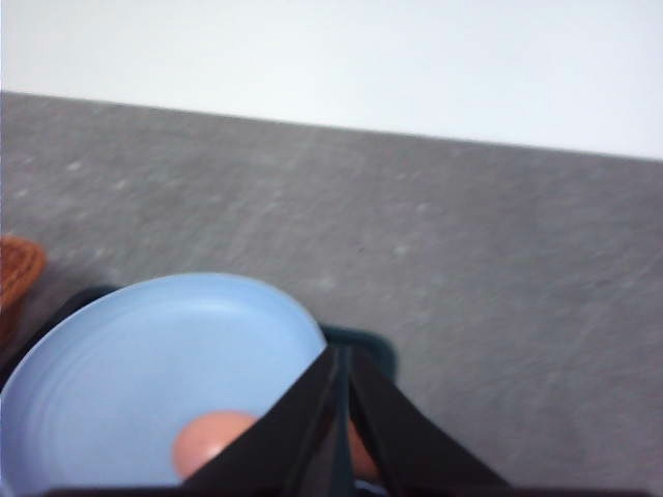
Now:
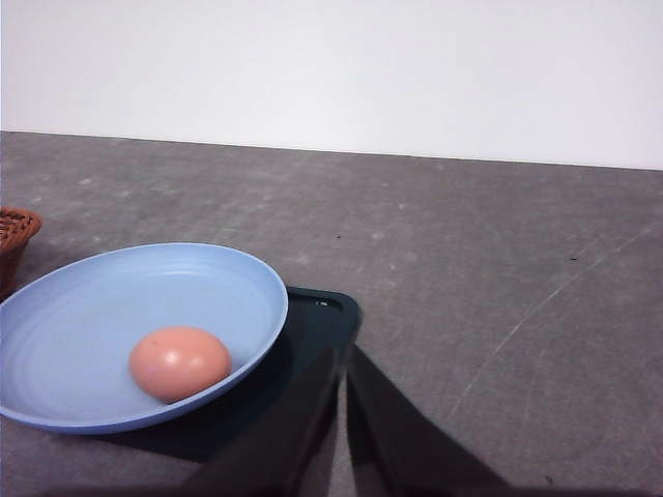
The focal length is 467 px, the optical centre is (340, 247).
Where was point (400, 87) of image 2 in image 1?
[417, 62]
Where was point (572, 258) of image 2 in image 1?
[601, 281]
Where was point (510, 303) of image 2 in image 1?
[546, 343]
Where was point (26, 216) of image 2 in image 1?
[30, 251]
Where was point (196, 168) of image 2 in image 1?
[193, 148]
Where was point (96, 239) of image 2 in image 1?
[99, 253]
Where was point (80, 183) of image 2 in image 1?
[67, 170]
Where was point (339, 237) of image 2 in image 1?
[361, 251]
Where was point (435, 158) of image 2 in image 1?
[449, 140]
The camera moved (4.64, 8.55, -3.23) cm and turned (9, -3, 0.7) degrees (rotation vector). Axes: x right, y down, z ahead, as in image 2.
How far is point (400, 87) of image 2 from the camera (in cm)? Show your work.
Same point in image 1: (417, 62)
Lens distortion: small
Corrected for the turn = (417, 62) rotated by (-9, 3, -0.7) degrees = (436, 140)
Parallax in y = 140 - 87 = 53 px
Pixels from centre = 140 - 247 = -107 px
Depth = (focal length * move down - pixels from centre * move ahead) / parallax = (467 * 8.55 - (-107) * (-3.23)) / 53 = (3992.85 - 345.61) / 53 = 3647.24 / 53 = 68.8 cm
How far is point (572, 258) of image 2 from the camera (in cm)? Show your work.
Same point in image 1: (601, 281)
Lens distortion: small
Corrected for the turn = (601, 281) rotated by (-9, 3, -0.7) degrees = (642, 355)
Parallax in y = 355 - 258 = 97 px
Pixels from centre = 355 - 247 = 108 px
Depth = (focal length * move down - pixels from centre * move ahead) / parallax = (467 * 8.55 - 108 * (-3.23)) / 97 = (3992.85 - (-348.84)) / 97 = 4341.69 / 97 = 44.8 cm
